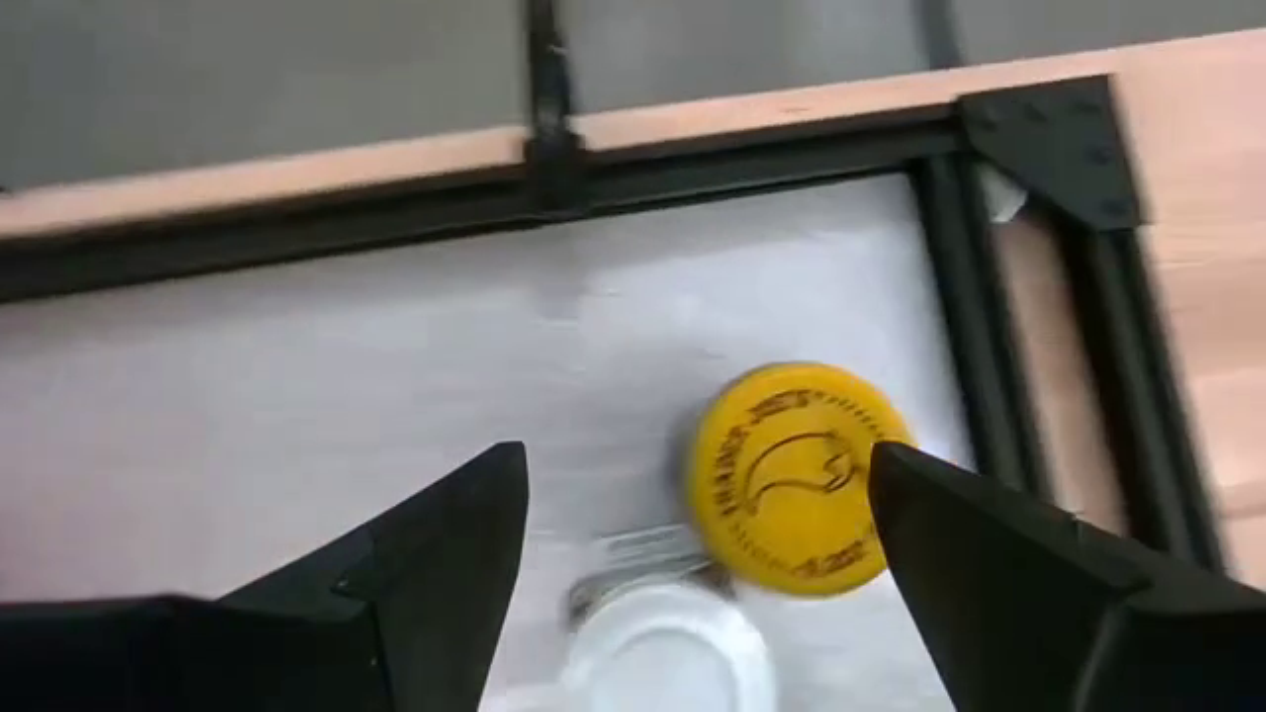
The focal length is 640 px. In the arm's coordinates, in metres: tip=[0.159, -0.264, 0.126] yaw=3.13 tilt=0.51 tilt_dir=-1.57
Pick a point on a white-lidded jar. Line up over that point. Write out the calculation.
White-lidded jar: at (657, 653)
Going straight down, the gripper lands at: (667, 462)
Offset right in the picture ≈ -0.004 m
Offset up in the picture ≈ -0.069 m
Picture right, in the arm's axes = (cos(yaw), sin(yaw)) = (cos(3.13), sin(3.13)) = (-1.000, 0.012)
Picture up, in the arm's axes = (-sin(yaw), cos(yaw)) = (-0.012, -1.000)
Move = offset right × picture right + offset up × picture up = -0.004 × (-1.000, 0.012) + (-0.069) × (-0.012, -1.000) = (0.005, 0.069) m
New position = tip + move = (0.159, -0.264) + (0.005, 0.069) = (0.164, -0.195) m
Length of the move = √(0.005² + 0.069²) = 0.069 m
Lined up already (within 0.02 m)? 0.069 ≥ 0.02, so no
